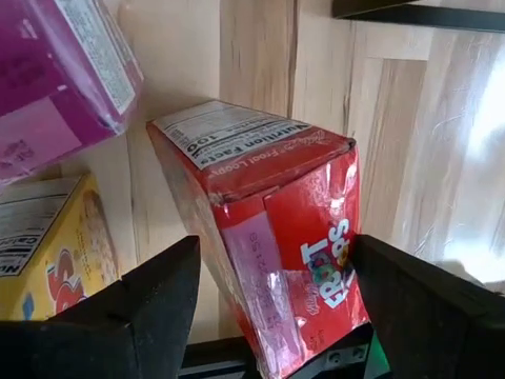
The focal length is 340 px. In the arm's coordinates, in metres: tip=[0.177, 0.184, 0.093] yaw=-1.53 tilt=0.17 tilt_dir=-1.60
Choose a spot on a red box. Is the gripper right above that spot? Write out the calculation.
Red box: at (273, 200)
Spot straight below the gripper: (281, 247)
Gap right in the picture: about -0.007 m
Gap up in the picture: about 0.023 m
Picture right, in the arm's axes = (cos(yaw), sin(yaw)) = (cos(-1.53), sin(-1.53)) = (0.041, -0.999)
Picture up, in the arm's axes = (-sin(yaw), cos(yaw)) = (0.999, 0.041)
Move = gap right * picture right + gap up * picture up = -0.007 * (0.041, -0.999) + 0.023 * (0.999, 0.041) = (0.023, 0.008) m
Target = tip + move = (0.177, 0.184) + (0.023, 0.008) = (0.200, 0.192) m
Distance to move = sqrt(0.023^2 + 0.008^2) = 0.024 m
Lined up (within 0.02 m)? 0.024 >= 0.02, so no
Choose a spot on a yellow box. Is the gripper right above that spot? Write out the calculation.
Yellow box: at (11, 253)
Spot straight below the gripper: (281, 247)
Gap right in the picture: about -0.090 m
Gap up in the picture: about -0.005 m
Picture right, in the arm's axes = (cos(yaw), sin(yaw)) = (cos(-1.53), sin(-1.53)) = (0.041, -0.999)
Picture up, in the arm's axes = (-sin(yaw), cos(yaw)) = (0.999, 0.041)
Move = gap right * picture right + gap up * picture up = -0.090 * (0.041, -0.999) + (-0.005) * (0.999, 0.041) = (-0.009, 0.090) m
Target = tip + move = (0.177, 0.184) + (-0.009, 0.090) = (0.168, 0.274) m
Distance to move = sqrt((-0.009)^2 + 0.090^2) = 0.090 m
Lined up (within 0.02 m)? 0.090 >= 0.02, so no
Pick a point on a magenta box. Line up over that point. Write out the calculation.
Magenta box: at (0, 73)
Spot straight below the gripper: (281, 247)
Gap right in the picture: about -0.062 m
Gap up in the picture: about 0.055 m
Picture right, in the arm's axes = (cos(yaw), sin(yaw)) = (cos(-1.53), sin(-1.53)) = (0.041, -0.999)
Picture up, in the arm's axes = (-sin(yaw), cos(yaw)) = (0.999, 0.041)
Move = gap right * picture right + gap up * picture up = -0.062 * (0.041, -0.999) + 0.055 * (0.999, 0.041) = (0.052, 0.064) m
Target = tip + move = (0.177, 0.184) + (0.052, 0.064) = (0.229, 0.248) m
Distance to move = sqrt(0.052^2 + 0.064^2) = 0.082 m
Lined up already (within 0.02 m)? 0.082 >= 0.02, so no
